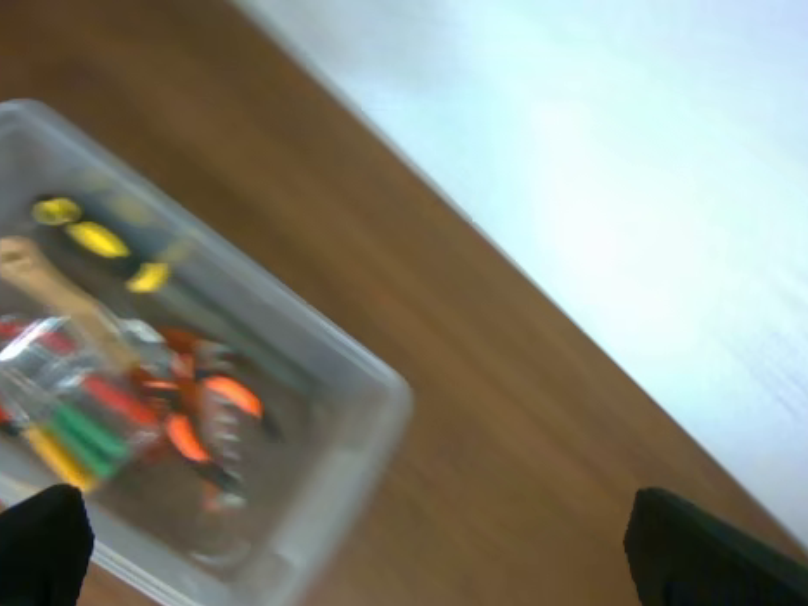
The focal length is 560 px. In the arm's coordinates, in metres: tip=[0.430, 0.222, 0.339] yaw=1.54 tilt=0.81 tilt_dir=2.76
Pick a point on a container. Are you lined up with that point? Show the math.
Container: pixel (225, 563)
Spot straight below the gripper: (198, 498)
Offset right in the image ≈ 0.022 m
Offset up in the image ≈ -0.043 m
Image right, in the arm's axes = (cos(yaw), sin(yaw)) = (cos(1.54), sin(1.54)) = (0.031, 1.000)
Image up, in the arm's axes = (-sin(yaw), cos(yaw)) = (-1.000, 0.031)
Move = offset right × image right + offset up × image up = 0.022 × (0.031, 1.000) + (-0.043) × (-1.000, 0.031) = (0.044, 0.021) m
Target = tip + move = (0.430, 0.222) + (0.044, 0.021) = (0.474, 0.243) m
Length of the move = √(0.044² + 0.021²) = 0.049 m
Lined up (within 0.02 m)? 0.049 ≥ 0.02, so no
